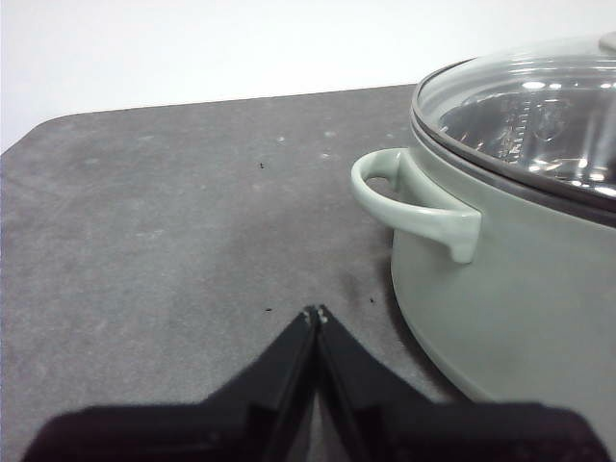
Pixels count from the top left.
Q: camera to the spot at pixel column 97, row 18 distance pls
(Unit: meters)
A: 0.645 m.
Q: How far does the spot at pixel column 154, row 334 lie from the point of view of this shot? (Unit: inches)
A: 11.4 in.
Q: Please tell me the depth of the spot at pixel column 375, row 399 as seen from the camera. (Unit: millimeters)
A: Somewhere near 79 mm.
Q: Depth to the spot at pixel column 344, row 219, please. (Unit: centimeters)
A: Its depth is about 39.8 cm.
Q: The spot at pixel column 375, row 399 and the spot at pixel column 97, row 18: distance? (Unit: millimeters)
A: Roughly 740 mm in a straight line.
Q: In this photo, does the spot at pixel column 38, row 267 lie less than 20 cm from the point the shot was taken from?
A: no
